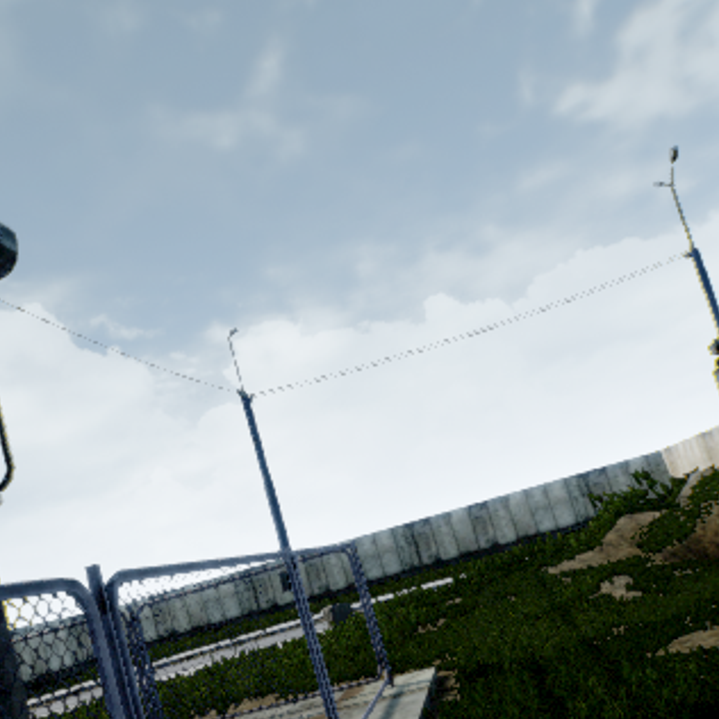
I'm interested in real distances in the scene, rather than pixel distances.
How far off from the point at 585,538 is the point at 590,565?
65.5 inches

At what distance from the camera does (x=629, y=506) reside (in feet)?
52.1

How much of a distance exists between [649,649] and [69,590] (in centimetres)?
748

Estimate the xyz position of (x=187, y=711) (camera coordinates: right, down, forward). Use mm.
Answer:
(-3283, 6770, 12881)

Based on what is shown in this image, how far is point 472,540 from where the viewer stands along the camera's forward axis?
4392 centimetres

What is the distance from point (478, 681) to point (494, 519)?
1423 inches

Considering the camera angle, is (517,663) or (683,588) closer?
(517,663)

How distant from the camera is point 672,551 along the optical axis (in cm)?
1478

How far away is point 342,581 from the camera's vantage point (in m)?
44.6

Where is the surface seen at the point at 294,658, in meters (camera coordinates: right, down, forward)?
(-1.19, 5.58, 12.64)

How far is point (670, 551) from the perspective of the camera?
14.8m

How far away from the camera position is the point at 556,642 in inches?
383

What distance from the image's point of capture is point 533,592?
1383cm

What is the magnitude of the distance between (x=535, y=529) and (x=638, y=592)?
33.3 meters

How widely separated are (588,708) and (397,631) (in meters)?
7.93

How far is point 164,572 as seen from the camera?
13.6 ft

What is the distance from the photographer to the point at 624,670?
7.15 m

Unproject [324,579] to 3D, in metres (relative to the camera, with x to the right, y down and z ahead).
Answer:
(-2.23, 14.30, 44.79)

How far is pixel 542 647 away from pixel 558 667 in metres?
1.27

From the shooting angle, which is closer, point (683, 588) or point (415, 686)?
point (415, 686)
